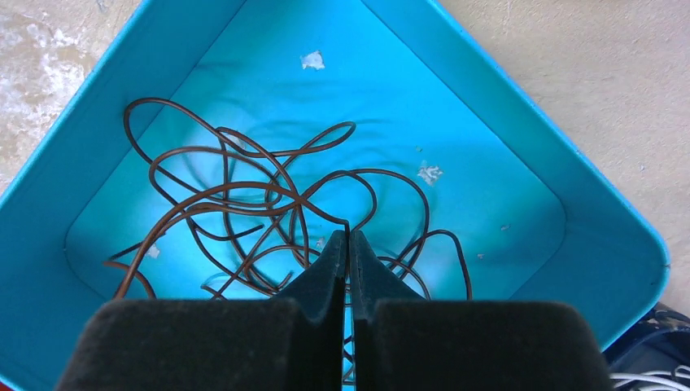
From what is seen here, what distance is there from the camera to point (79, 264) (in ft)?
0.552

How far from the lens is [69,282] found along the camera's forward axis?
163mm

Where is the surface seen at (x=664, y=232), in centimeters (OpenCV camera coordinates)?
(15.7, 1.6, 17.6)

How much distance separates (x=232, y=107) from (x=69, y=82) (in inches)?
2.87

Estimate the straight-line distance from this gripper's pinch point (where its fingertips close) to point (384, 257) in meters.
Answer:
0.030

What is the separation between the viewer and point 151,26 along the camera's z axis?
104 millimetres

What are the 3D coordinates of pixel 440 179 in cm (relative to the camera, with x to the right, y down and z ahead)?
(4.1, -1.0, 16.5)

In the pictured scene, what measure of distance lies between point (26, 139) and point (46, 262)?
5.7 centimetres

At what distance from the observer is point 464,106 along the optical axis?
15.8 cm

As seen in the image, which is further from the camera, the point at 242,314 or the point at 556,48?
the point at 556,48

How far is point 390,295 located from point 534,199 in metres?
0.119

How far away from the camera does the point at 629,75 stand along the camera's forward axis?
16.0cm

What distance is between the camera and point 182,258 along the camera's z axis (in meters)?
0.169

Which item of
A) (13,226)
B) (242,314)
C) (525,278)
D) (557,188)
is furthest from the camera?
(525,278)

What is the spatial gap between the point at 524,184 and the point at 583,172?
5.2 cm

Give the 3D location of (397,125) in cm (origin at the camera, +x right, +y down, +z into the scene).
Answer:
(2.1, -3.4, 16.0)

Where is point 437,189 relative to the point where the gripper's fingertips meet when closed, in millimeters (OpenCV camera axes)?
(42, -21, 16)

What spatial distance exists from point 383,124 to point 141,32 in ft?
0.315

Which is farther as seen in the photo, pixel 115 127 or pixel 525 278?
pixel 525 278

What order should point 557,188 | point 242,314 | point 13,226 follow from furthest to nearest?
point 557,188
point 13,226
point 242,314

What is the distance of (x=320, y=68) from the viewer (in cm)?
15.4

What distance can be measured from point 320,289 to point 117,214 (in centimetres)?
13.0

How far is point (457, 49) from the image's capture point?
0.367 feet

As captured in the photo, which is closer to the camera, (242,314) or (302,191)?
(242,314)

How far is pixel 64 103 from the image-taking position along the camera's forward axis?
0.156m

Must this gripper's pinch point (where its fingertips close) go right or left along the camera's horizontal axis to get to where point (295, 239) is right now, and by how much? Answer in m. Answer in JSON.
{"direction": "left", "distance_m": 0.025}

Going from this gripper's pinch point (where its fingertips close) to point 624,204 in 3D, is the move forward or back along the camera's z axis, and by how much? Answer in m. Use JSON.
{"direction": "back", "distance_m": 0.039}
